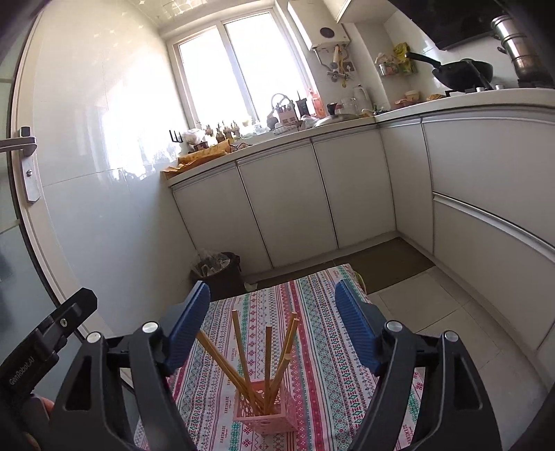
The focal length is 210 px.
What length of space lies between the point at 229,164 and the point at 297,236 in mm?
551

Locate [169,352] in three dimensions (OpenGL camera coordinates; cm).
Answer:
(-4.1, -4.8, -6.5)

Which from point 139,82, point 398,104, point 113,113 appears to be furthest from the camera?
point 398,104

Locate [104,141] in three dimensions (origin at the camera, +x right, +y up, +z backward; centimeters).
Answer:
(-68.0, 35.3, -60.2)

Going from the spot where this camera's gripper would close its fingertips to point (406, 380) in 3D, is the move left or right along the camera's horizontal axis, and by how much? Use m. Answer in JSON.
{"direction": "right", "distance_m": 0.043}

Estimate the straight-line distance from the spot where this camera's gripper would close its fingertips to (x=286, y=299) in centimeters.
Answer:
51.2

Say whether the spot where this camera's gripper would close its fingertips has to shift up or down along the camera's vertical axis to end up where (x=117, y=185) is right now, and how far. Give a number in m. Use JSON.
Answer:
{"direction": "up", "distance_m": 0.212}

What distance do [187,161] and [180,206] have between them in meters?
0.35

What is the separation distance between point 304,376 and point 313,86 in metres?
1.84

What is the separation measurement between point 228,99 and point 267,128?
459 mm

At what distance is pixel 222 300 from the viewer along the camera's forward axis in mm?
695

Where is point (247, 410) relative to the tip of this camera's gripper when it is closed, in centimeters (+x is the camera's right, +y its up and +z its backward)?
(-4.3, -25.5, -12.0)

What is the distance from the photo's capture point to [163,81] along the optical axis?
122.2 centimetres

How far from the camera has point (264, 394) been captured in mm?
256

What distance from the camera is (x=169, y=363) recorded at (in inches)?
2.44

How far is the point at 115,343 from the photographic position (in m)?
0.07

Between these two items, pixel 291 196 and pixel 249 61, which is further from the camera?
pixel 249 61

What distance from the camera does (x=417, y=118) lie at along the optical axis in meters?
0.65

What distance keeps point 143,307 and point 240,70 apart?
186.1 cm

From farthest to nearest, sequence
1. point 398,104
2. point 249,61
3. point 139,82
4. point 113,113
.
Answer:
1. point 249,61
2. point 398,104
3. point 139,82
4. point 113,113

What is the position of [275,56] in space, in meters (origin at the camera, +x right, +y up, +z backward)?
(0.013, 1.505, -1.416)

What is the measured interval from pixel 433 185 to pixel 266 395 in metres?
0.95

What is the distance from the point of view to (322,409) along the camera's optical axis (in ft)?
0.89

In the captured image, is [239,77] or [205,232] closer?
[205,232]

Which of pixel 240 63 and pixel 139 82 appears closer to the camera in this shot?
pixel 139 82

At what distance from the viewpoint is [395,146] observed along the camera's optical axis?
3.032ft

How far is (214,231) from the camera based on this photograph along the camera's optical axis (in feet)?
3.94
